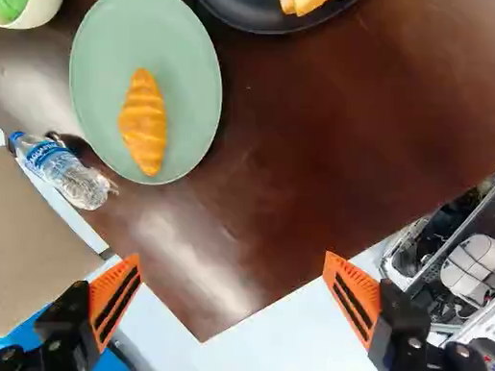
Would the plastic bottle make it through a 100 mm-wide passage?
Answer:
Yes.
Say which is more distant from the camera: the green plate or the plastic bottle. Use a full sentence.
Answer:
Of the pair the green plate and the plastic bottle, the one farther out is the plastic bottle.
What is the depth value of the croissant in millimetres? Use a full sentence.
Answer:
The croissant is at a depth of 311 mm.
